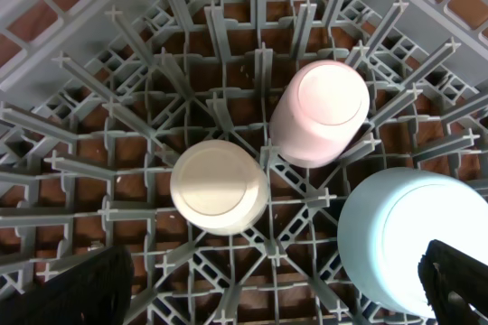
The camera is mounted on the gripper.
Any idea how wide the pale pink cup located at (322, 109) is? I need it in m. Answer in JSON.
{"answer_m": 0.06}
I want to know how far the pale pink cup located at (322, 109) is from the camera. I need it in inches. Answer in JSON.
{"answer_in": 8}
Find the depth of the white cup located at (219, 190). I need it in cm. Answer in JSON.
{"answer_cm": 19}
